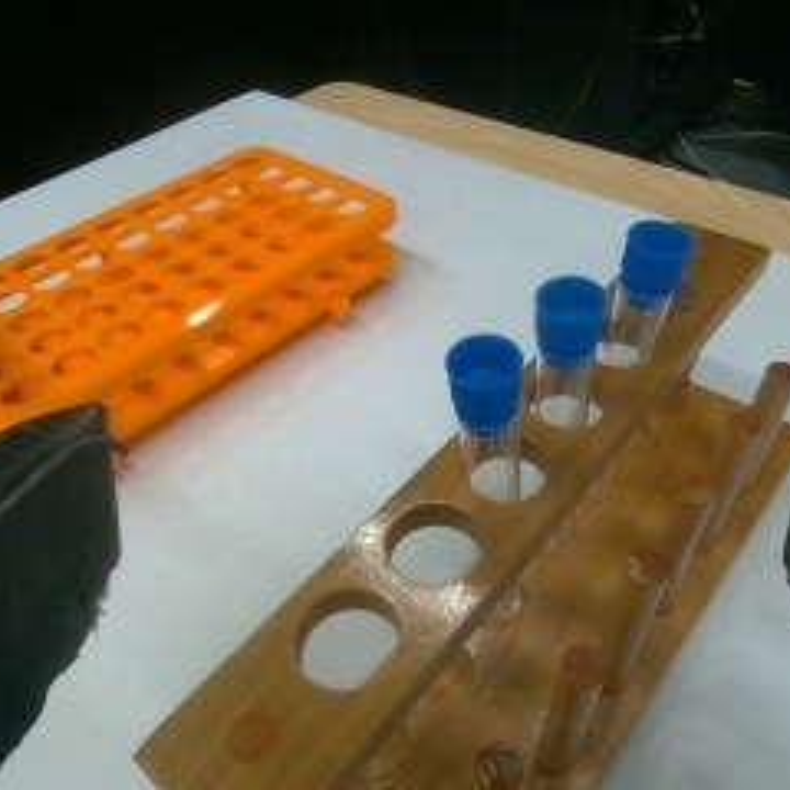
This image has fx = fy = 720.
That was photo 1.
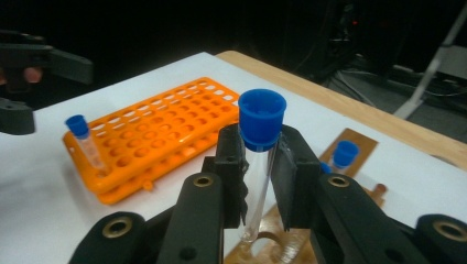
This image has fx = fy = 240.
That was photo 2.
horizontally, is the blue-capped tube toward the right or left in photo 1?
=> right
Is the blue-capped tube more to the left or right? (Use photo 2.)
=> left
